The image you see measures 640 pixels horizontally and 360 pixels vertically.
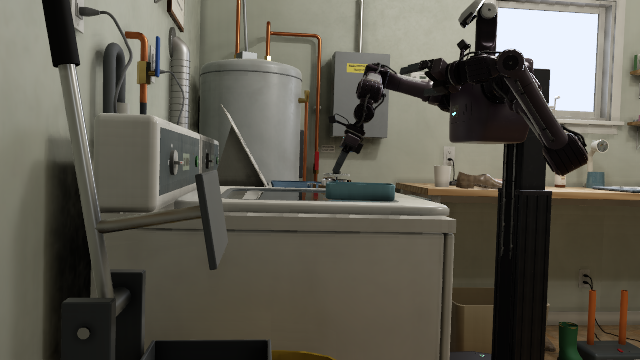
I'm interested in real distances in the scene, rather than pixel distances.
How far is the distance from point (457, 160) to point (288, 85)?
1240 millimetres

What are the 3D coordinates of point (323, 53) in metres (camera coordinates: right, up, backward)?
(0.021, 0.748, -3.115)

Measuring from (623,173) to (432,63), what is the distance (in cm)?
252.1

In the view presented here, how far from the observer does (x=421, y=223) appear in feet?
3.223

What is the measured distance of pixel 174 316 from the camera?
3.082 ft

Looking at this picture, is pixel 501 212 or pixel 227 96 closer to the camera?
pixel 501 212

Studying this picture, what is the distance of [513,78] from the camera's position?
1343mm

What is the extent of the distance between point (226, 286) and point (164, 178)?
0.240 meters

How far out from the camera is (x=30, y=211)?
2.829 feet

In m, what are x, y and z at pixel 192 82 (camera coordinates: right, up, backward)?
(-0.672, 0.514, -2.775)

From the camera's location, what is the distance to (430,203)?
111.0 cm

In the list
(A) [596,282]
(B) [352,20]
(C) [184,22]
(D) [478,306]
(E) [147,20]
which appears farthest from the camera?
(A) [596,282]

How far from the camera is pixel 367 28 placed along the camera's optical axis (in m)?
3.138

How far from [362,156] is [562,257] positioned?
56.52 inches

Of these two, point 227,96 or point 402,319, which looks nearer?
point 402,319

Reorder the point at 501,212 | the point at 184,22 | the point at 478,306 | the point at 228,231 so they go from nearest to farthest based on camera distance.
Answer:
the point at 228,231, the point at 501,212, the point at 184,22, the point at 478,306

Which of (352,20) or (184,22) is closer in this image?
(184,22)

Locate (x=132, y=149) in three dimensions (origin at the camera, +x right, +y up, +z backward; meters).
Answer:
(-0.327, 0.053, -0.920)

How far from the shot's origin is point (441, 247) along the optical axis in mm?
989

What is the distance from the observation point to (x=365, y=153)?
316.7cm

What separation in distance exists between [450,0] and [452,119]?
1.633 m

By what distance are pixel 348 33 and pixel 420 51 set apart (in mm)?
450

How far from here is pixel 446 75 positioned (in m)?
1.431
